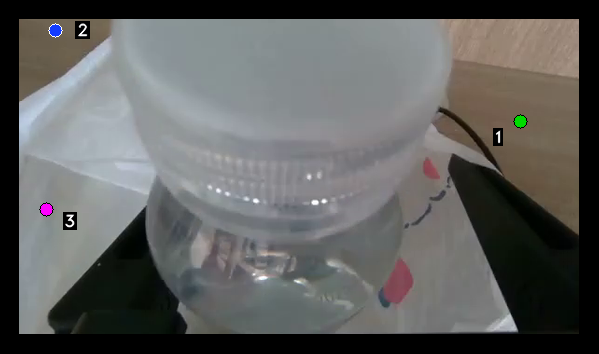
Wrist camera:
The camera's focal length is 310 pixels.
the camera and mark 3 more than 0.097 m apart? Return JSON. {"value": true}
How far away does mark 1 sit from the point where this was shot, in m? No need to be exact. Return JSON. {"value_m": 0.28}
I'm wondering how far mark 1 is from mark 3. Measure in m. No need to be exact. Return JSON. {"value_m": 0.37}
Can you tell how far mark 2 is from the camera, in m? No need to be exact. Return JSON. {"value_m": 0.39}
